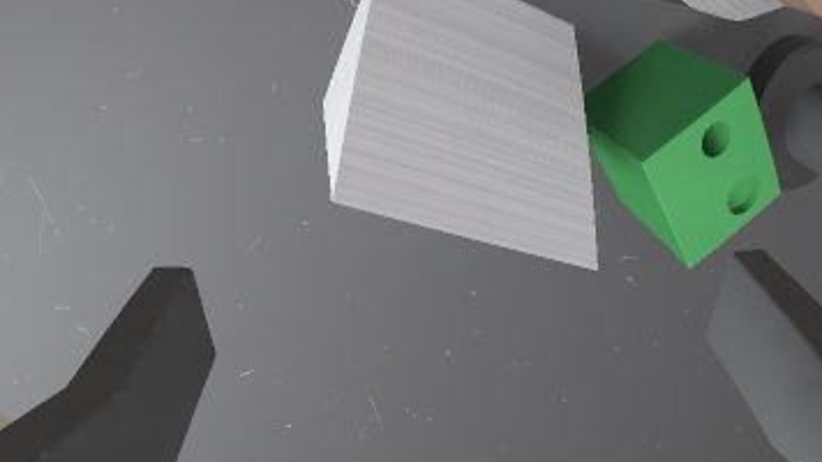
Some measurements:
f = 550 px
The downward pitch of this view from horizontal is 58 degrees.
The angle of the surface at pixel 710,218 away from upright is 90 degrees.
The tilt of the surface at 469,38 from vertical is 38 degrees.
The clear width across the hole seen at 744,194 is 2 centimeters.
